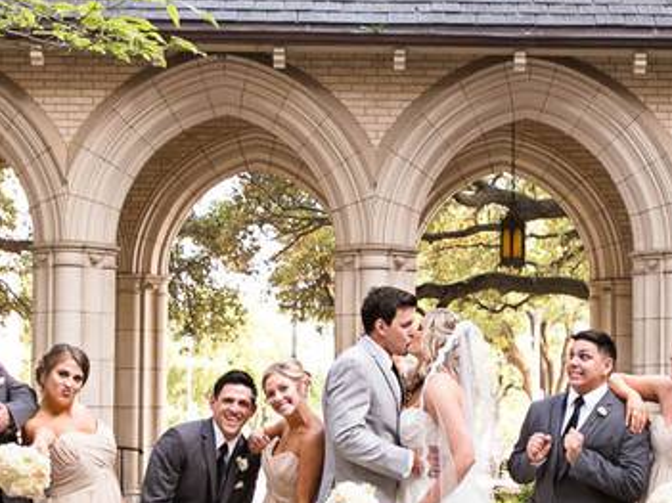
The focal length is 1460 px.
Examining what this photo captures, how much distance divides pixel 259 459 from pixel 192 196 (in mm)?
12270

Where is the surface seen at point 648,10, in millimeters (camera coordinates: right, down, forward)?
(2875, -2216, 13449)

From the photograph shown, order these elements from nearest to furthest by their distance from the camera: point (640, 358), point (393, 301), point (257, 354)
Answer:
point (393, 301), point (640, 358), point (257, 354)

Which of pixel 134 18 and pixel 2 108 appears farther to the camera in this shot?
pixel 2 108

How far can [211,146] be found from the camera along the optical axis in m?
17.8

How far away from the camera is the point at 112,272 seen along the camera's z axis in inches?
552

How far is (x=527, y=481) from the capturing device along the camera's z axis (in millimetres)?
6181

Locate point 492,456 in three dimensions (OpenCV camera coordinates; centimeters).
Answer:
(70, 91, 642)

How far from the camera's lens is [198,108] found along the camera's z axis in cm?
1388

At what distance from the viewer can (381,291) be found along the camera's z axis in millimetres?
5962

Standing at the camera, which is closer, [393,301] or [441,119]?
[393,301]

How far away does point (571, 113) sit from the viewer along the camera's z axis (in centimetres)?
1371

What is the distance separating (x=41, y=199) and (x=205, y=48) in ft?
6.91

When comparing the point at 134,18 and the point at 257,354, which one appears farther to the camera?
the point at 257,354

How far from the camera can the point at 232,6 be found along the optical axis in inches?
532

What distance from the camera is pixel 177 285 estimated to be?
2391 centimetres

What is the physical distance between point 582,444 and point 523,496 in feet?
24.7

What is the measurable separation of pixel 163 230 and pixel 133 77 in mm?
4929

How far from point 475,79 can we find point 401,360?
26.1ft

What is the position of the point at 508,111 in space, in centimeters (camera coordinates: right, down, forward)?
(163, -131, 1377)

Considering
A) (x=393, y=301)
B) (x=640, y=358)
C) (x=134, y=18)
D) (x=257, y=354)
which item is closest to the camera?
(x=393, y=301)

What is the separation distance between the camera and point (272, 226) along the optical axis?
74.8 ft

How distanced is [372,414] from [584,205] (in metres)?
12.3
